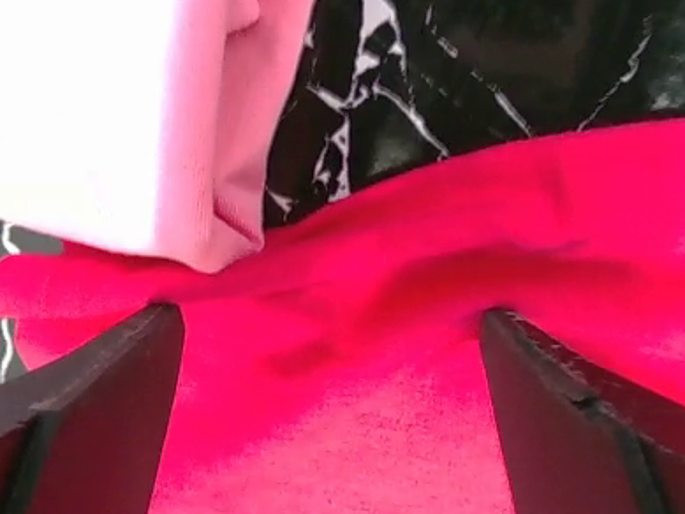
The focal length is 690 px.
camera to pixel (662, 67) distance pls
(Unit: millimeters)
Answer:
Close to 128 millimeters.
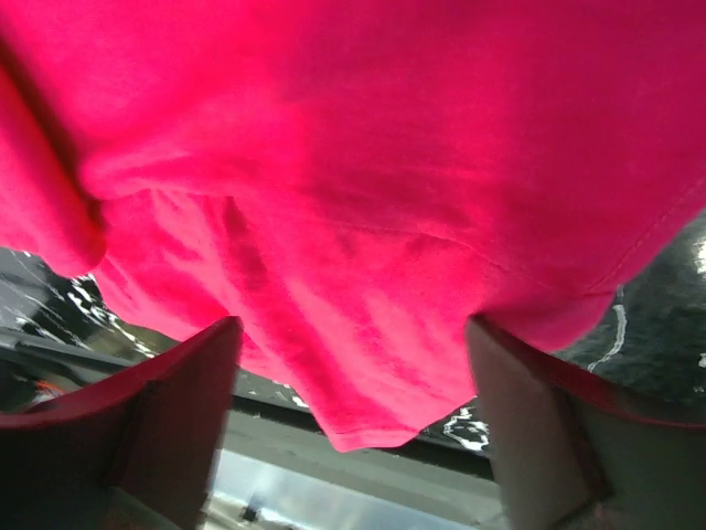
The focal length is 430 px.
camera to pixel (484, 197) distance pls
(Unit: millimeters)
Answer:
Close to 108 millimeters.
